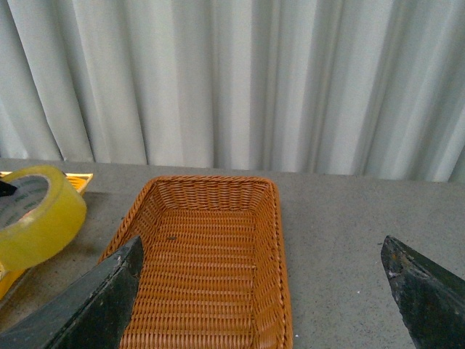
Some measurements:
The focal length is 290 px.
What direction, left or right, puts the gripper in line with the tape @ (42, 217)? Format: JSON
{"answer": "left"}
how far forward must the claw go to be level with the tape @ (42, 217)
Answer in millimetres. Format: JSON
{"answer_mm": 167}
